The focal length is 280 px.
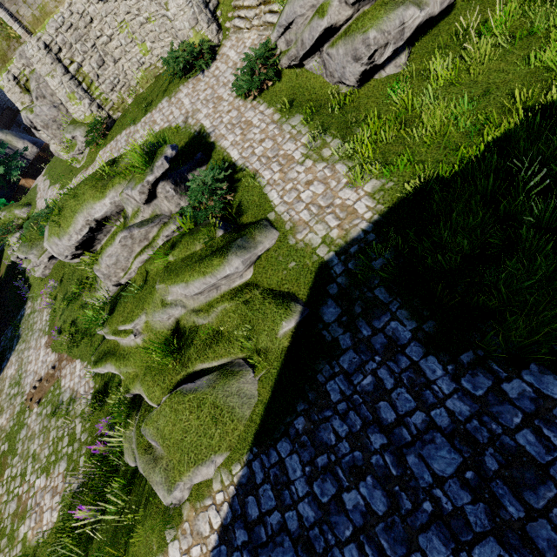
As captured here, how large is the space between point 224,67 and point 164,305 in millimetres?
10917

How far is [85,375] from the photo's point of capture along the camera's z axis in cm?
1179

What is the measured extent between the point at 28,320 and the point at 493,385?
2245 cm

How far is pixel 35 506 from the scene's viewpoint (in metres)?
9.84

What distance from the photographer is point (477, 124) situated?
19.2ft

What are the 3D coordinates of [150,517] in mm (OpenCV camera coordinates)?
(-2537, 4721, 5504)

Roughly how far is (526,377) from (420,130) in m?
5.34

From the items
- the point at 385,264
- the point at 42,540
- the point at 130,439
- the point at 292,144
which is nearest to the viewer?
the point at 385,264

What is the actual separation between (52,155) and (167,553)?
37544 mm

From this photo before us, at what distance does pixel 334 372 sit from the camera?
16.5ft

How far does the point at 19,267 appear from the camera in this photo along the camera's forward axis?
69.8 feet

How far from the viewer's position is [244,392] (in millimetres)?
5535

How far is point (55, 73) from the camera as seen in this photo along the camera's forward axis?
14797mm

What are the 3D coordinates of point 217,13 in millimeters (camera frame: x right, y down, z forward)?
(-2819, -12177, 12797)

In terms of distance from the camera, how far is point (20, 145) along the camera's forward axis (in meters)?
31.4

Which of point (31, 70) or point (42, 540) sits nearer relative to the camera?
point (42, 540)

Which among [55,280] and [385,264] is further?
[55,280]

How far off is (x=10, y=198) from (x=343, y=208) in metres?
39.6

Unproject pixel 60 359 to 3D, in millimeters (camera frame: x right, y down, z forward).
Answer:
(-10348, 3821, 13219)

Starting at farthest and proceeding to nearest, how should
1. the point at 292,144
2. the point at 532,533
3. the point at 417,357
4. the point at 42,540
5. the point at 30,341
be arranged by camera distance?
the point at 30,341 > the point at 42,540 > the point at 292,144 > the point at 417,357 > the point at 532,533

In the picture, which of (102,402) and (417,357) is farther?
(102,402)

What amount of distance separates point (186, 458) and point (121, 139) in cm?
1480

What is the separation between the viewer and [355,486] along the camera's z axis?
163 inches
